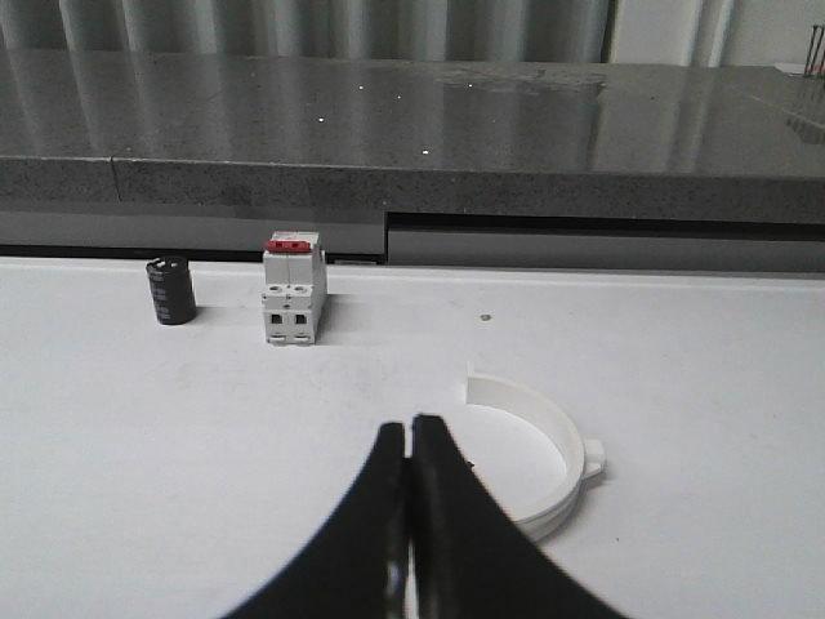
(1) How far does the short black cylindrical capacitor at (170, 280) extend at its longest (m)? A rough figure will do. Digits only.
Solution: 0.05
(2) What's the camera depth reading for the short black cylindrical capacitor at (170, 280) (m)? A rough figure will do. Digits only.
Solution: 0.47
